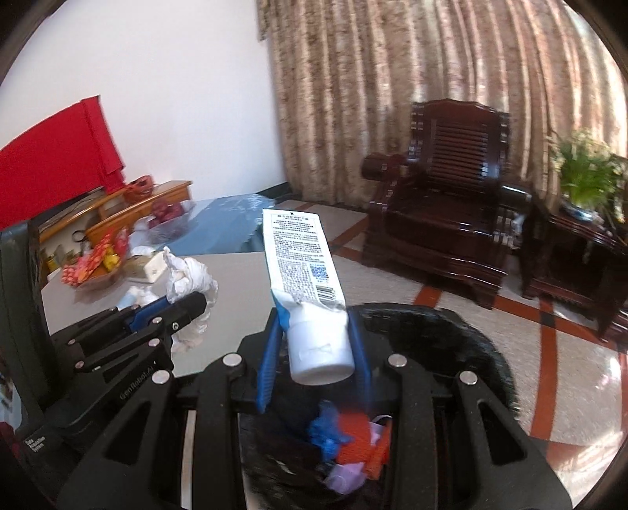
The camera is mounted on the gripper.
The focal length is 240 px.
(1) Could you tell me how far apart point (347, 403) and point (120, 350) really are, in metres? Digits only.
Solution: 0.40
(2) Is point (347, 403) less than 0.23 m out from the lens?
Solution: No
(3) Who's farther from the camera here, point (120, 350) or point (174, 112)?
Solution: point (174, 112)
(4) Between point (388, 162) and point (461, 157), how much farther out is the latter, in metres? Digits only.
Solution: 0.17
